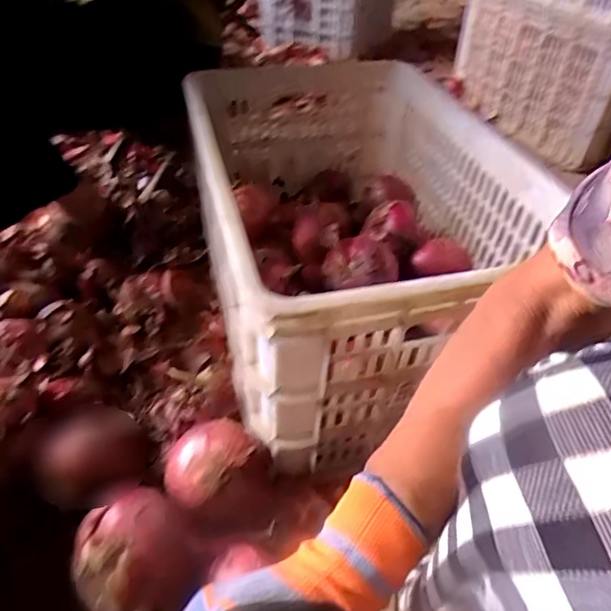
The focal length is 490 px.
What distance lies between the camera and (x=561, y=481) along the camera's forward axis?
0.14m

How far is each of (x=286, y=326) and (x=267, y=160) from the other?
52.7 centimetres

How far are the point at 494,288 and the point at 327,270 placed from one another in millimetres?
340

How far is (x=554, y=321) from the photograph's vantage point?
275 mm

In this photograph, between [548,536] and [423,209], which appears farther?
[423,209]

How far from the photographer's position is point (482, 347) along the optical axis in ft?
0.93

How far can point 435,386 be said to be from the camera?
0.29 meters

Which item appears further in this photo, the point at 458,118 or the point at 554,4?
the point at 554,4

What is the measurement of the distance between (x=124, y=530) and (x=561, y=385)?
40.0cm

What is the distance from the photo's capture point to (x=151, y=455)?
1.884 feet

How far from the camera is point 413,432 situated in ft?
0.89

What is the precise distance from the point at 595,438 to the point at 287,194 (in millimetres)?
750

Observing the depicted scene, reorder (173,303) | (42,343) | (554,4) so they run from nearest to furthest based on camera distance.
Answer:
(42,343) < (173,303) < (554,4)

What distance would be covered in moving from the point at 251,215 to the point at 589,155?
0.83m

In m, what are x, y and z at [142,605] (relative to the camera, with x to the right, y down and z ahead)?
(-0.138, 0.253, 0.410)

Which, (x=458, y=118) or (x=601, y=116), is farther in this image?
(x=601, y=116)

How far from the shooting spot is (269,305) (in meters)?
0.35

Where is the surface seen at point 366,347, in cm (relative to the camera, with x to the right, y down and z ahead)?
(5.3, 3.7, 42.3)

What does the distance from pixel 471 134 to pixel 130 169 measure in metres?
0.80

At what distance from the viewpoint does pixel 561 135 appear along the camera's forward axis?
1.12 metres

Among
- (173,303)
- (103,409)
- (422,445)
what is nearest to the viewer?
(422,445)

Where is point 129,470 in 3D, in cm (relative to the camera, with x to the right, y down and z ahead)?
(-19.8, 18.6, 54.9)

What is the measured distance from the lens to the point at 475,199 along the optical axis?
631 mm
